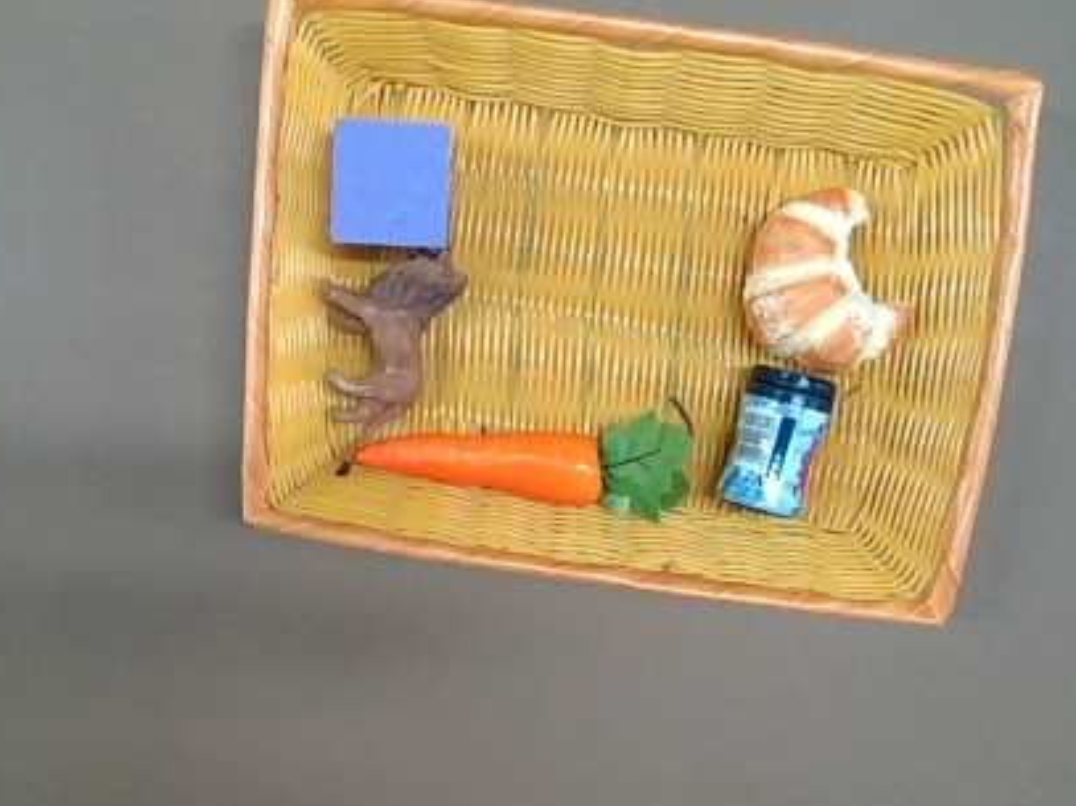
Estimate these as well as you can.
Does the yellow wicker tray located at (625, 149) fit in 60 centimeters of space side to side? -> Yes
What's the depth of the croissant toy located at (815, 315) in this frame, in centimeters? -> The depth is 54.4 centimeters.
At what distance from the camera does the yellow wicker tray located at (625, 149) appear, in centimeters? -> Approximately 57.6 centimeters.
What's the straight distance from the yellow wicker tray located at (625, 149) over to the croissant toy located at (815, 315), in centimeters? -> It comes to 14.3 centimeters.
